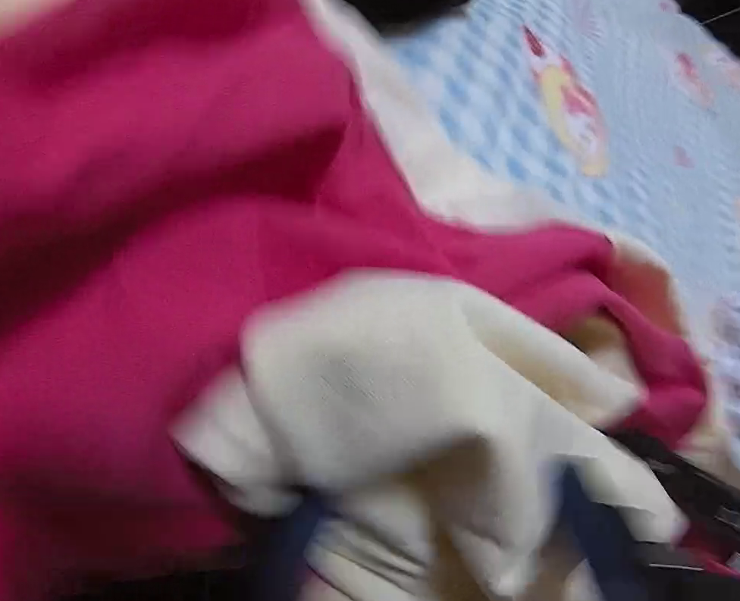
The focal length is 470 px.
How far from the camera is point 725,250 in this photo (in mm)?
468

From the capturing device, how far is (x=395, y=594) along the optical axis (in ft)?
0.382

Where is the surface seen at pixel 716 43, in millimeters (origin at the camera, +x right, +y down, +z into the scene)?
(847, -705, 828)

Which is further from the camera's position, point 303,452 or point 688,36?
point 688,36

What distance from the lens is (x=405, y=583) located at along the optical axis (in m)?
0.115

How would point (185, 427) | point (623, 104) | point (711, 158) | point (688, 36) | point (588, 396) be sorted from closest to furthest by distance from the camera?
point (185, 427)
point (588, 396)
point (623, 104)
point (711, 158)
point (688, 36)

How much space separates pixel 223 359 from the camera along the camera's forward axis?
83 mm

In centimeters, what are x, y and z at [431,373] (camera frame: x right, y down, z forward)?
(1.1, 1.4, 8.6)

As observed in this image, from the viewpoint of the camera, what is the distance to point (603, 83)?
41.5 centimetres

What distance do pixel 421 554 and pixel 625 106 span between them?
1.662 feet

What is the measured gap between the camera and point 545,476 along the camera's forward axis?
93 mm

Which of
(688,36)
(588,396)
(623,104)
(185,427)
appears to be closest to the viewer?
(185,427)

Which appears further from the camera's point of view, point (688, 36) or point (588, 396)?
point (688, 36)

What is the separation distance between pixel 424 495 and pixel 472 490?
0.57 inches

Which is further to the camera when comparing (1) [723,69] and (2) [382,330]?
(1) [723,69]

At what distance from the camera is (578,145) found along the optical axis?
30.6cm

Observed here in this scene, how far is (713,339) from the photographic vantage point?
35.4 centimetres

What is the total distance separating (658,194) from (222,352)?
444 millimetres

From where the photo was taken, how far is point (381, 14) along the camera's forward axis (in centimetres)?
20.3

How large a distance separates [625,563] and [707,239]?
0.522 meters

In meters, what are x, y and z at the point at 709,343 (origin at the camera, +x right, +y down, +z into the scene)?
(0.307, 0.034, 0.345)

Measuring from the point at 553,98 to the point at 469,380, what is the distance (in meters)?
0.294

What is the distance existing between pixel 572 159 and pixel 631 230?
0.248ft
